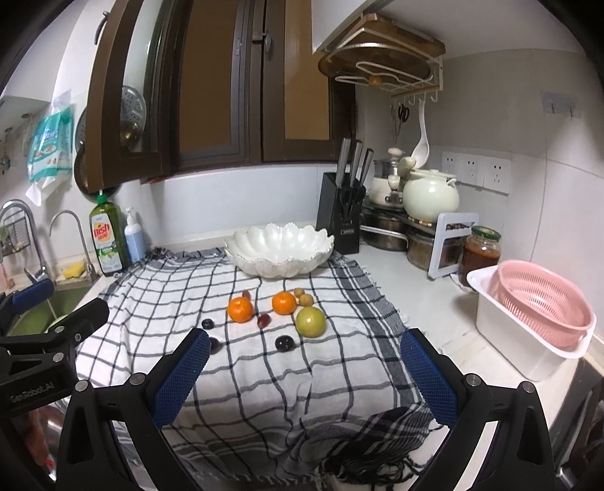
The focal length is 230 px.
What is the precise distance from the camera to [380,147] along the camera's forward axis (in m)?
0.76

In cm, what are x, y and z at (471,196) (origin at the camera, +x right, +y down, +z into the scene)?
(48.1, -18.5, 53.2)

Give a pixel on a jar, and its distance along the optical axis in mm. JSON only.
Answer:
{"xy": [481, 253], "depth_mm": 427}

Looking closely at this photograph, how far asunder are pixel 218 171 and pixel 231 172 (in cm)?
4.0

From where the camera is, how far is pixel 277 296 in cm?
42.4

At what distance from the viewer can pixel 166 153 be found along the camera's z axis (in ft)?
1.94

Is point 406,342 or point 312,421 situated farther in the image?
point 312,421

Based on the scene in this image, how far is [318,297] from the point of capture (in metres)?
0.48

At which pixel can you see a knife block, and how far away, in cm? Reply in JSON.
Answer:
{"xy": [344, 215], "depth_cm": 63.0}

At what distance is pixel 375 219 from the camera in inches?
27.43

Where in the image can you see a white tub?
(513, 337)

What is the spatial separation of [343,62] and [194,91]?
1.790 ft

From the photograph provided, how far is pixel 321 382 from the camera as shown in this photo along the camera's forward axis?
0.28 metres

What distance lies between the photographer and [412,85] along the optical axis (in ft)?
1.64

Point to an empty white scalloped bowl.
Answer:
(281,254)

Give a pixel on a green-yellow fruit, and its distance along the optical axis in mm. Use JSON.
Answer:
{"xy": [310, 321], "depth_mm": 350}

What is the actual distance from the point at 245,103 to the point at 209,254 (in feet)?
1.79

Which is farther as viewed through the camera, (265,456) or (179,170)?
(179,170)

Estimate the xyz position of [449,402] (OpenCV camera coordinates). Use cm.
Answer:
(5.2, 5.2, 6.0)

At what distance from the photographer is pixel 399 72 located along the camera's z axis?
0.42m

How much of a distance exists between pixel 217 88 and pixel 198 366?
0.93m
